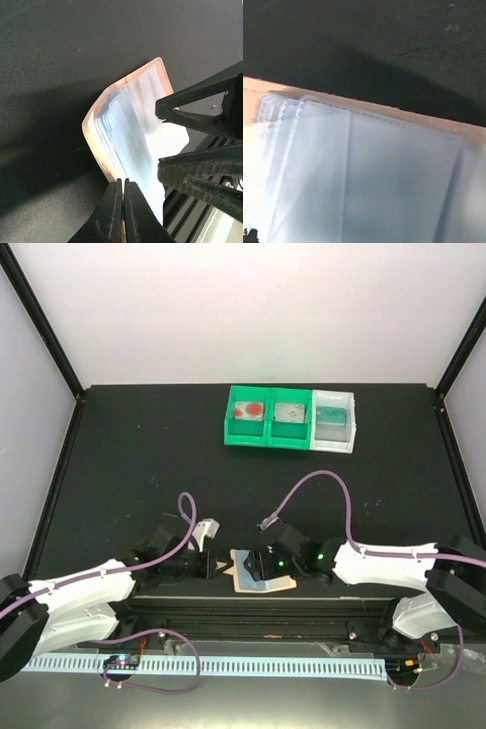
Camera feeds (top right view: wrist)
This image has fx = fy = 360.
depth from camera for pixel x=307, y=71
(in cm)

approx. 16.0 centimetres

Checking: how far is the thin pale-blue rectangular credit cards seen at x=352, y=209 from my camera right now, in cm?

approx. 12.3 centimetres

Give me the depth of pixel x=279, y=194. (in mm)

approx. 121 millimetres

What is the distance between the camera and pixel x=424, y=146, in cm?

approx. 12.0 centimetres

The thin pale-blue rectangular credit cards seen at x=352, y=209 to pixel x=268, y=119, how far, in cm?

approx. 4.1 centimetres

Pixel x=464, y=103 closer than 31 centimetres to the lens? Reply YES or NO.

YES

